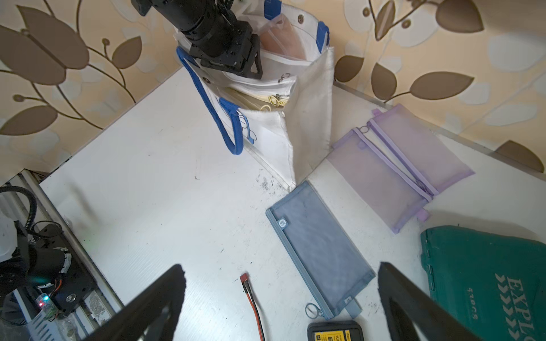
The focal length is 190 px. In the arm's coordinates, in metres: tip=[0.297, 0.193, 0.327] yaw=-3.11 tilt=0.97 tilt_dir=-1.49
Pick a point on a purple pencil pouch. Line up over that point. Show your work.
Purple pencil pouch: pixel (395, 194)
Going straight down, the gripper lands at: (288, 279)
Error right in the picture ≈ 0.239 m
Error up in the picture ≈ 0.159 m
Picture right, in the arm's axes = (cos(yaw), sin(yaw)) = (cos(-3.11), sin(-3.11)) = (-1.000, -0.032)
Picture up, in the arm's axes = (-sin(yaw), cos(yaw)) = (0.032, -1.000)
Move = error right × picture right + error up × picture up = 0.239 × (-1.000, -0.032) + 0.159 × (0.032, -1.000) = (-0.234, -0.167) m
Goal = tip + move = (0.297, 0.193) + (-0.234, -0.167) = (0.063, 0.026) m
Distance to move = √((-0.234)² + (-0.167)²) = 0.287 m
Lined up already (within 0.02 m)? 0.287 ≥ 0.02, so no
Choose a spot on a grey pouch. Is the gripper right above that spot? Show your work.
Grey pouch: pixel (336, 272)
Going straight down, the gripper lands at: (288, 279)
Error right in the picture ≈ 0.092 m
Error up in the picture ≈ 0.012 m
Picture right, in the arm's axes = (cos(yaw), sin(yaw)) = (cos(-3.11), sin(-3.11)) = (-1.000, -0.032)
Picture up, in the arm's axes = (-sin(yaw), cos(yaw)) = (0.032, -1.000)
Move = error right × picture right + error up × picture up = 0.092 × (-1.000, -0.032) + 0.012 × (0.032, -1.000) = (-0.092, -0.015) m
Goal = tip + move = (0.297, 0.193) + (-0.092, -0.015) = (0.205, 0.178) m
Distance to move = √((-0.092)² + (-0.015)²) = 0.093 m
Lined up (within 0.02 m)? 0.093 ≥ 0.02, so no
